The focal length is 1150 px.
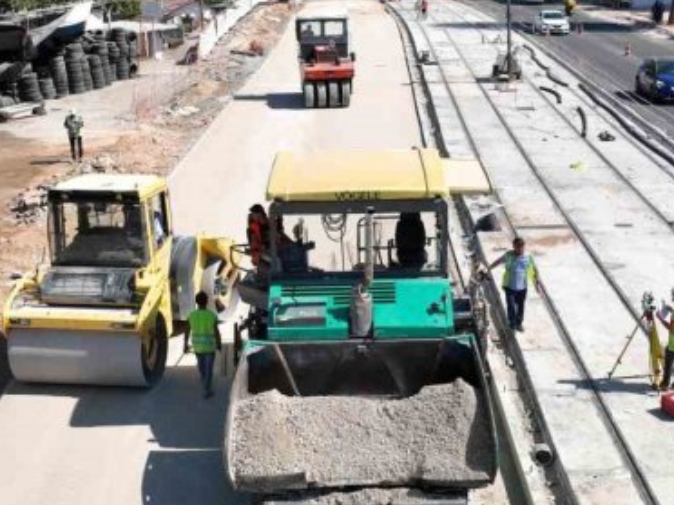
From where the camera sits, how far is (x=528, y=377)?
47.6 ft

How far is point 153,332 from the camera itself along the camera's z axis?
14.2 meters

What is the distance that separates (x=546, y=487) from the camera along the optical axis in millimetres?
11592

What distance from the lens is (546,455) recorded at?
1224 centimetres

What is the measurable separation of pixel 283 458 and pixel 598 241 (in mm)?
11379

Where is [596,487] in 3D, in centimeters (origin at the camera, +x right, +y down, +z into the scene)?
(265, 240, 1152)

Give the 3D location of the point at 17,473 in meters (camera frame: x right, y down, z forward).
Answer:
(-3.30, 2.29, 12.27)

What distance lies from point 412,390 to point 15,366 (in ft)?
16.4

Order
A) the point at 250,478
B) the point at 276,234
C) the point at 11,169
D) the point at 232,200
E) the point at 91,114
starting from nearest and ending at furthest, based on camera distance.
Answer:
the point at 250,478, the point at 276,234, the point at 232,200, the point at 11,169, the point at 91,114

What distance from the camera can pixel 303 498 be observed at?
10841mm

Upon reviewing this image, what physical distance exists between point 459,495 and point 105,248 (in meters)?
6.26

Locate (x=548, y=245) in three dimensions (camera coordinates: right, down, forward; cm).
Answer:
(385, -13, 2067)

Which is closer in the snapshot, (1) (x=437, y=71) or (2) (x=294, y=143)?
(2) (x=294, y=143)

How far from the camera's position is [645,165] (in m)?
27.8

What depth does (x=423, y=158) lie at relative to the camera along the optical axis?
14.0 m

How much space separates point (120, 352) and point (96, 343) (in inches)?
12.4

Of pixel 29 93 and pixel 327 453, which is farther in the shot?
pixel 29 93

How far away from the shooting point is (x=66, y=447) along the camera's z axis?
12.8m

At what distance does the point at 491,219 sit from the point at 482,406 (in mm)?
2788

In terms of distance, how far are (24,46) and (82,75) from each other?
2.71 m

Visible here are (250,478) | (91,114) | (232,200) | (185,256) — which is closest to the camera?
(250,478)

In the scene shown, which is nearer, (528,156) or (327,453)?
(327,453)

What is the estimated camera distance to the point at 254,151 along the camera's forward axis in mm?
30043
